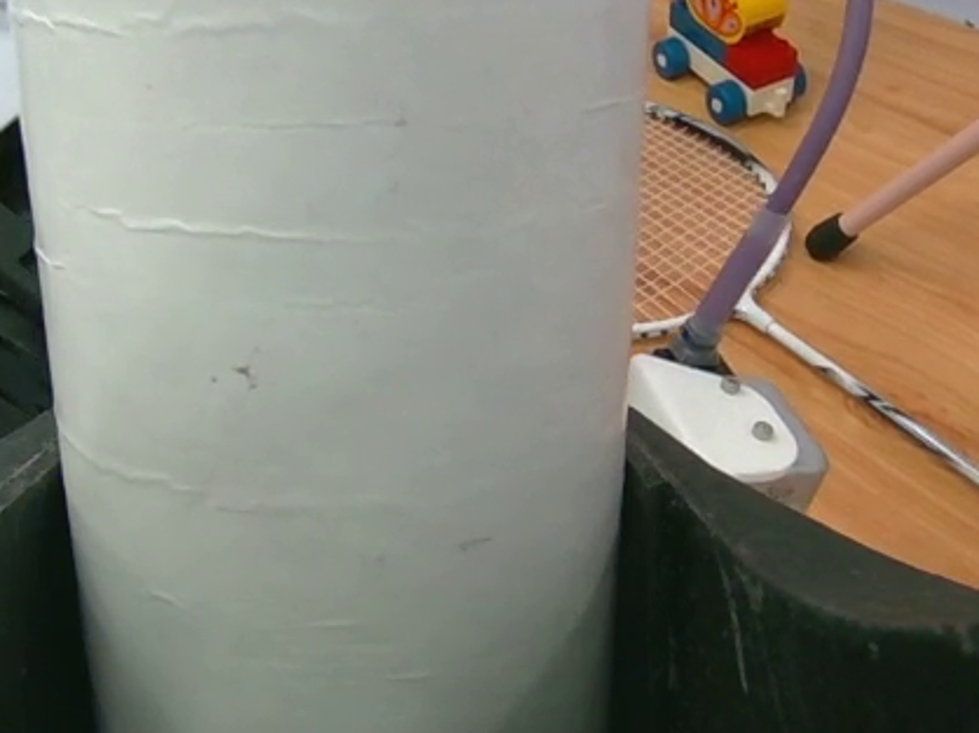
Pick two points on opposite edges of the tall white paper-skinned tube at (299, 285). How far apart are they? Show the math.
True size ~ 5.2 cm
Edge pixels: (43, 285), (628, 285)
Apparent size = 628 - 43 = 585 px
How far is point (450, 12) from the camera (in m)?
0.07
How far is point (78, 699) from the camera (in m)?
0.12
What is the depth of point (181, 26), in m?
0.07
